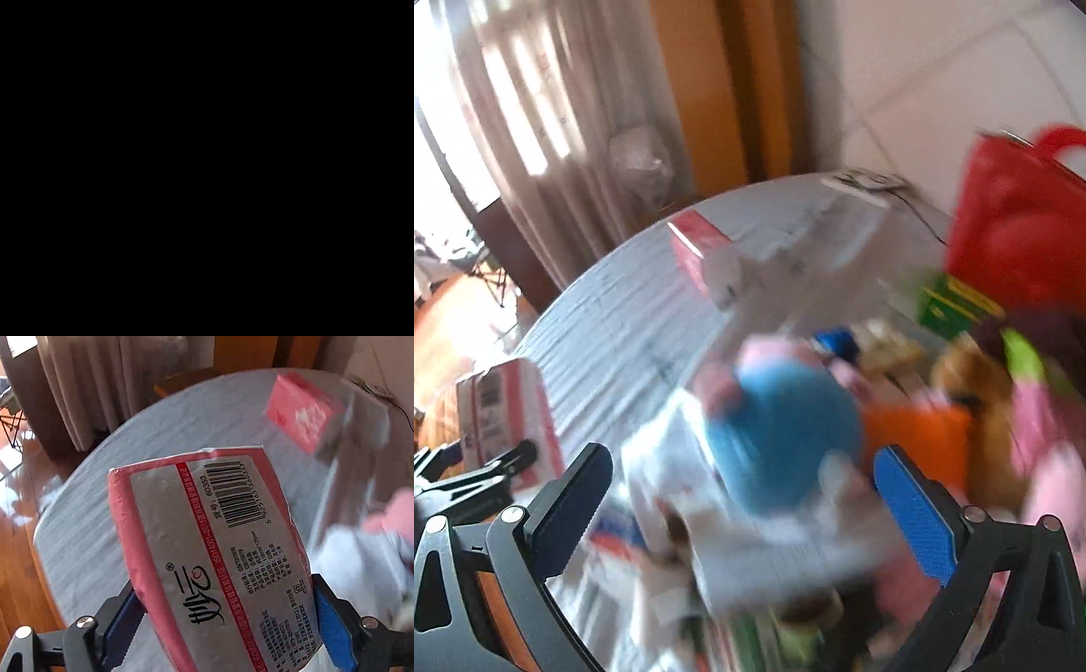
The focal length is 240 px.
The grey counter at (82, 544) has a depth from the camera of two hundred forty-four millimetres.
Seen from the camera, the spot at (373, 391) lies at a depth of four hundred fifty-six millimetres.
The photo places the pink tissue pack at (215, 571) at a depth of seventy-four millimetres.
Between the pink tissue pack at (215, 571) and the grey counter at (82, 544), the distance is two hundred twenty-seven millimetres.
The spot at (58, 459) lies at roughly one thousand one hundred twenty-four millimetres from the camera.
